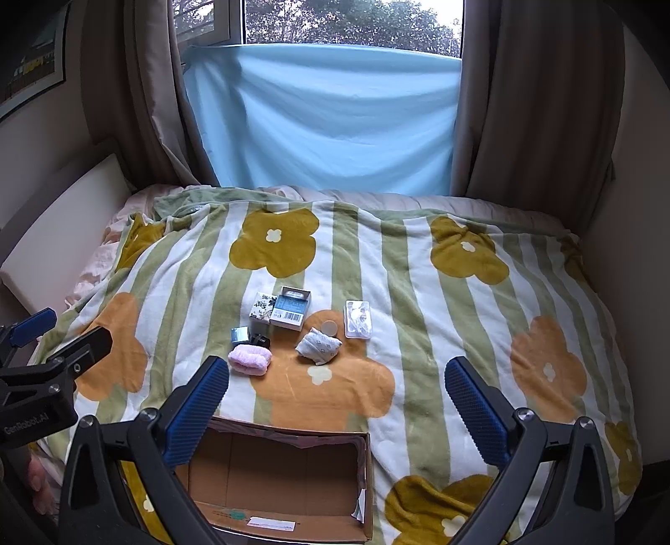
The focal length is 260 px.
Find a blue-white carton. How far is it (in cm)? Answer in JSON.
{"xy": [290, 308], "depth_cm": 52.4}
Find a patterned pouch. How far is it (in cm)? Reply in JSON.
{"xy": [318, 345], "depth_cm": 47.5}
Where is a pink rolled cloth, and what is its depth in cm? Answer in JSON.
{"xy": [250, 359], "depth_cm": 45.1}
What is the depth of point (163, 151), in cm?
74.5
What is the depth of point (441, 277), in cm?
61.1
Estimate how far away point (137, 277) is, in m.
0.525
